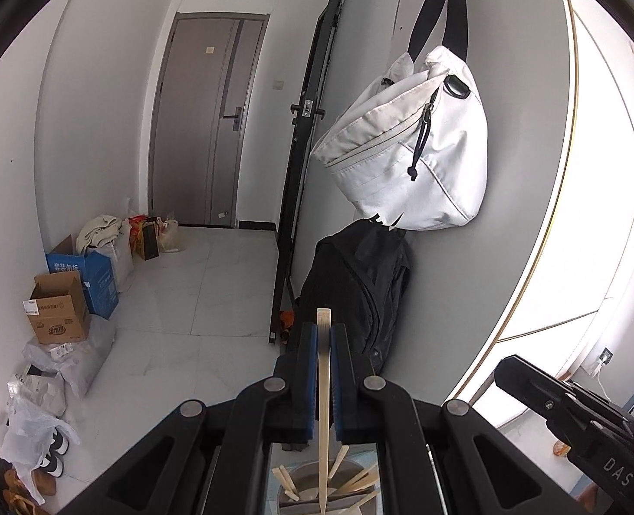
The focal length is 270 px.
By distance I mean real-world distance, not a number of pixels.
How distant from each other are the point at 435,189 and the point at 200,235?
6.930 feet

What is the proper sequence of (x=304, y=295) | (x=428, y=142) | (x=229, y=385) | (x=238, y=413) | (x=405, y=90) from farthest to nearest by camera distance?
1. (x=229, y=385)
2. (x=304, y=295)
3. (x=428, y=142)
4. (x=405, y=90)
5. (x=238, y=413)

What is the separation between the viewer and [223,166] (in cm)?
213.4

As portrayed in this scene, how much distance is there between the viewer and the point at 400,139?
24.4cm

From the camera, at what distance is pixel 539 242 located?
9.12 inches

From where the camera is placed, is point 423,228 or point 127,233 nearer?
point 423,228

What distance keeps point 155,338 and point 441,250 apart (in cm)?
118.7

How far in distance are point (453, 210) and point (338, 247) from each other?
0.220 m

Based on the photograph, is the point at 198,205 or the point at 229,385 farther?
the point at 198,205

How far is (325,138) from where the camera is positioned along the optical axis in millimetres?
304

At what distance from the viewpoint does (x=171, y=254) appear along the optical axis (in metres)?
1.708

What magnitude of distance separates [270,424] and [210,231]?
7.730 feet

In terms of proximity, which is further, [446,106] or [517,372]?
[446,106]

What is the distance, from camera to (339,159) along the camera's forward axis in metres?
0.304

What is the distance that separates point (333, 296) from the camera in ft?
1.518

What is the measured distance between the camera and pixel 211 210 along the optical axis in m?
2.290

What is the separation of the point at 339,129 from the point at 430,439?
29.4 centimetres

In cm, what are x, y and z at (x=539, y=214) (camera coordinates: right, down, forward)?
(25.2, -5.1, 22.4)

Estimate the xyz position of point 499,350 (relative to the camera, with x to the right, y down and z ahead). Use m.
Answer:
(0.284, 0.142, 0.327)

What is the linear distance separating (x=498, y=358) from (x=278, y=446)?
72.7 cm

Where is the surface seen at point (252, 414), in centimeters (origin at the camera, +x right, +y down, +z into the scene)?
(-1.7, 4.2, 6.1)

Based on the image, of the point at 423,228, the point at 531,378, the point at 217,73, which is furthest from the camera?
the point at 217,73

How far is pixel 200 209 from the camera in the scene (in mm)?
2263
